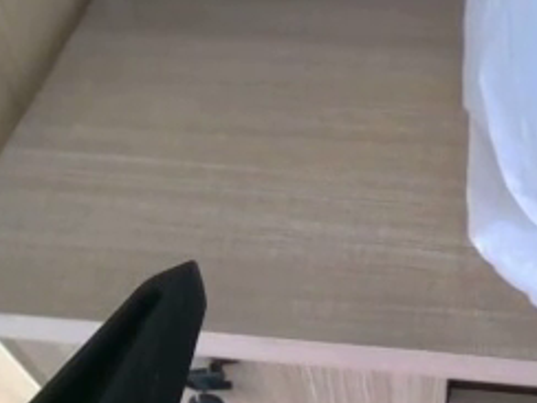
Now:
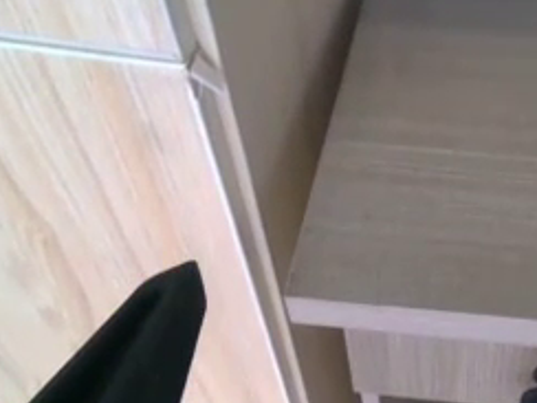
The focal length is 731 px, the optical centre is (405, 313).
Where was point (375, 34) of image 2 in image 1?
[90, 41]
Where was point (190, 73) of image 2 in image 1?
out of view
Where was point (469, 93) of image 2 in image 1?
[163, 99]
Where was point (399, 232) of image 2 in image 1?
[45, 239]
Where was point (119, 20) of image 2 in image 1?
out of view
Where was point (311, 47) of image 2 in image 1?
[9, 55]
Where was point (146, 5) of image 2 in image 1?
out of view
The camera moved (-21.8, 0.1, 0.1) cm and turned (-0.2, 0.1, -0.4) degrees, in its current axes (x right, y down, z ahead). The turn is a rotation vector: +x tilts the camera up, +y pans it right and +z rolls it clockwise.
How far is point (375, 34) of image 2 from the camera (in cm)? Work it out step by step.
Same point in image 1: (90, 41)
Lens distortion: small
With the camera's turn undone = (90, 41) rotated by (0.2, -0.1, 0.4) degrees = (90, 36)
Shift in x = 90 - 375 = -285 px
Pixels from centre = 90 - 405 = -315 px
Depth = (focal length * move right - pixels from centre * move ahead) / shift = (731 * (-21.8) - (-315) * 0.1) / (-285) = (-15935.8 - (-31.5)) / (-285) = -15904.3 / (-285) = 55.8 cm
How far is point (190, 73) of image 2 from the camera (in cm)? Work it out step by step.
Same point in image 1: out of view, so can't triangulate
Depth by eye ≈ 37.3 cm
